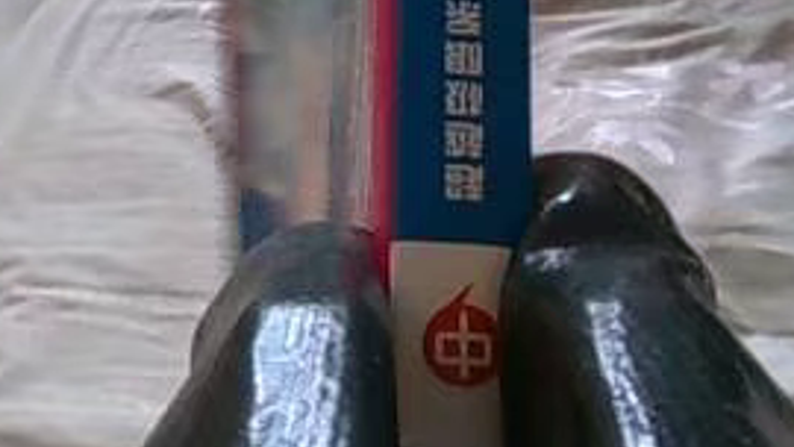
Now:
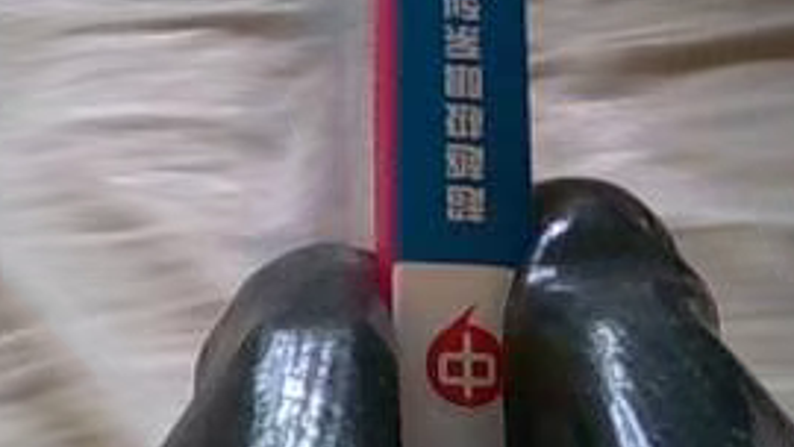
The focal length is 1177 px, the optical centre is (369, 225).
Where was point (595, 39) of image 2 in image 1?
[750, 18]
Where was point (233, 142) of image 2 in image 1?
hidden
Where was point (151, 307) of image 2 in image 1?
hidden
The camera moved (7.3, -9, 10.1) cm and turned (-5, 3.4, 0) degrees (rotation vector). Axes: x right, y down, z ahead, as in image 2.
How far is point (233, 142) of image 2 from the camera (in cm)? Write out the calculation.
Match in image 1: hidden, so can't triangulate
Depth by eye: about 53.7 cm
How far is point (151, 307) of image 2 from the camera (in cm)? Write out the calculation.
Match in image 1: hidden, so can't triangulate
Depth by eye: about 46.5 cm
